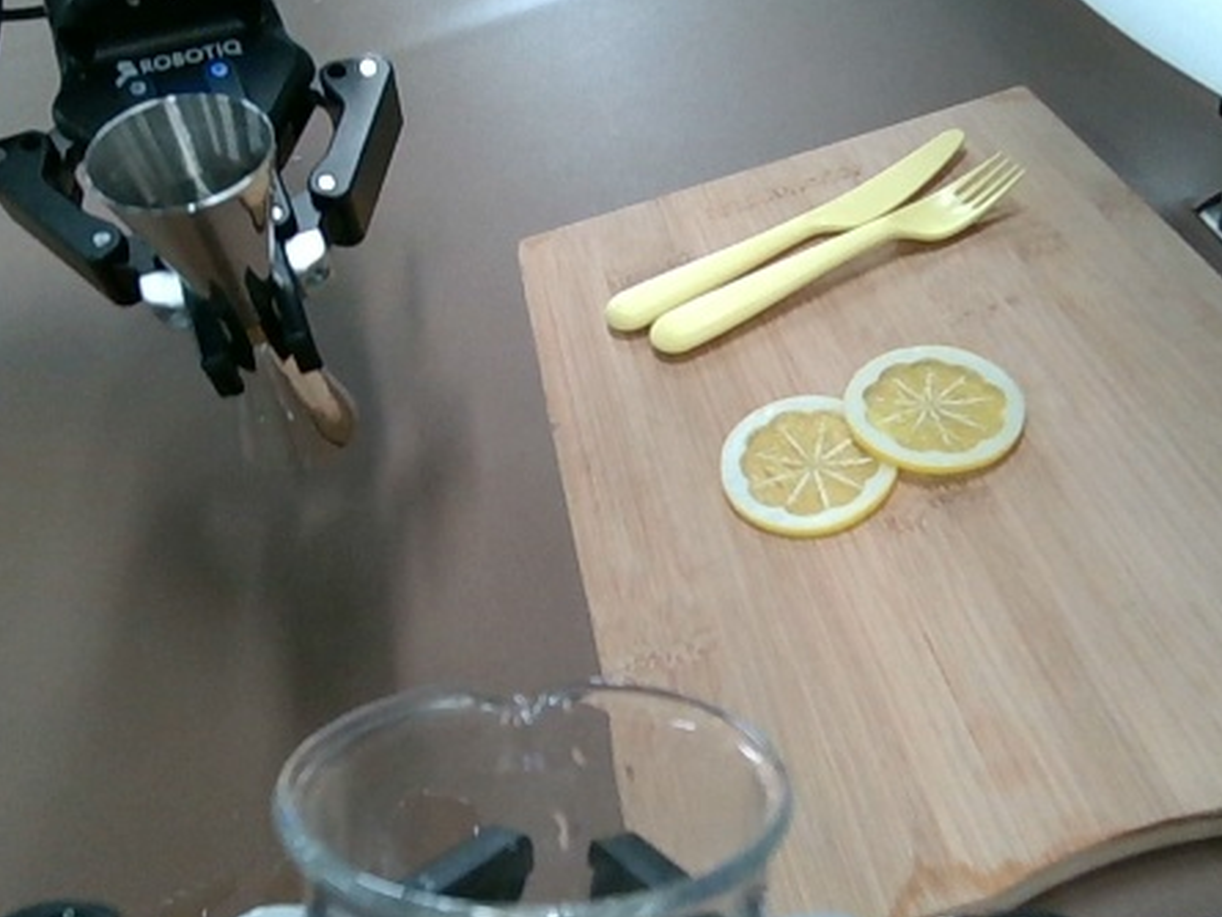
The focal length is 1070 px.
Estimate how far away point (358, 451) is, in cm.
43.5
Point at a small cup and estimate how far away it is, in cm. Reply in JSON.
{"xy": [534, 866], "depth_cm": 14.2}
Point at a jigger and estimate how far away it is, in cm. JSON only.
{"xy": [179, 166], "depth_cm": 27.4}
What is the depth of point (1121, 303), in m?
0.368
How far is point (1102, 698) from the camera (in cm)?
27.4
